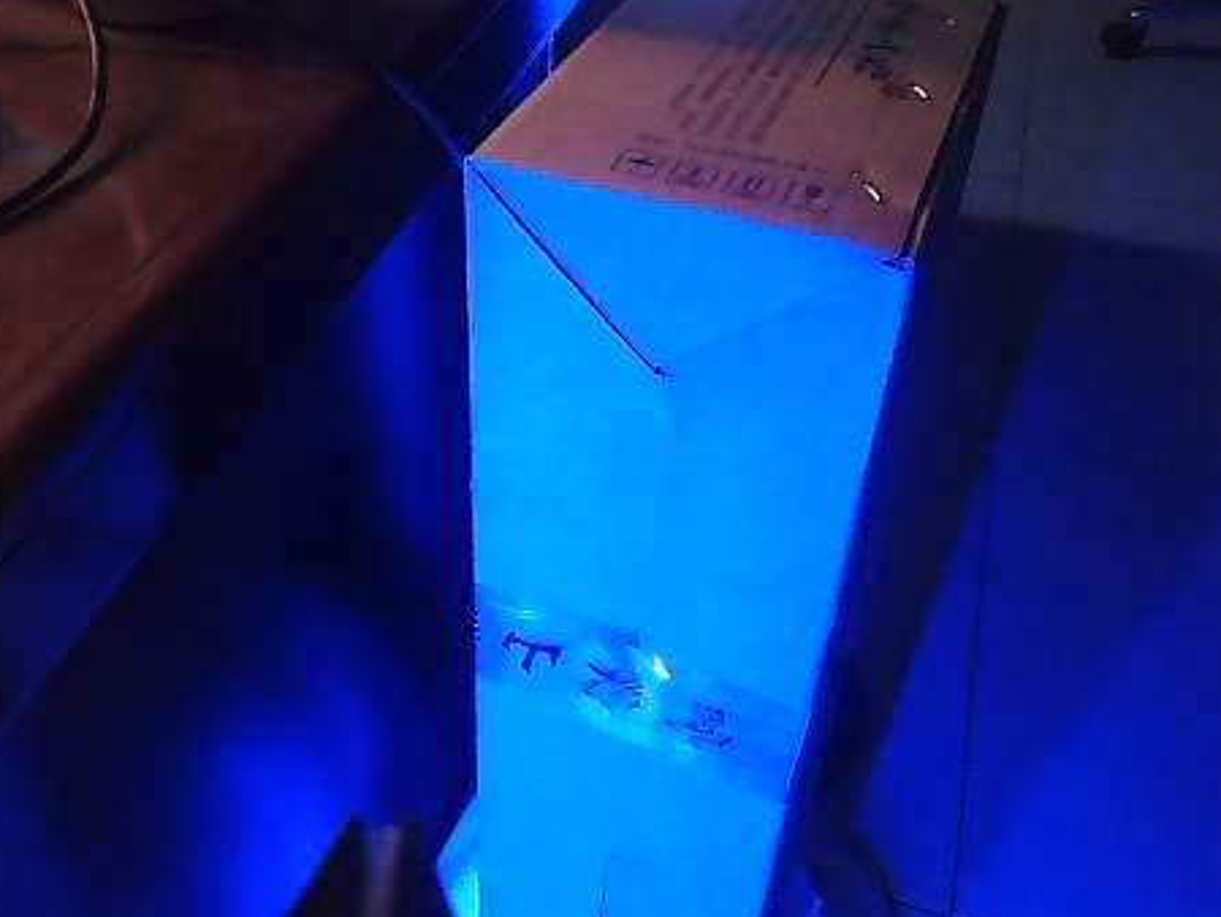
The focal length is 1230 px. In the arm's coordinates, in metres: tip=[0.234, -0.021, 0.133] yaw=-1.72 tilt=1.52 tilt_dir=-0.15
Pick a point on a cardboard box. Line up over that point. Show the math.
Cardboard box: pixel (725, 421)
Going straight down, the gripper lands: below the picture
Gap right in the picture: about 0.060 m
Gap up in the picture: about 0.204 m
Picture right, in the arm's axes = (cos(yaw), sin(yaw)) = (cos(-1.72), sin(-1.72)) = (-0.149, -0.989)
Picture up, in the arm's axes = (-sin(yaw), cos(yaw)) = (0.989, -0.149)
Move = gap right * picture right + gap up * picture up = 0.060 * (-0.149, -0.989) + 0.204 * (0.989, -0.149) = (0.193, -0.090) m
Goal = tip + move = (0.234, -0.021) + (0.193, -0.090) = (0.427, -0.111) m
Length of the move = sqrt(0.193^2 + (-0.090)^2) = 0.213 m
Lined up before moving (within 0.02 m)? 0.213 >= 0.02, so no
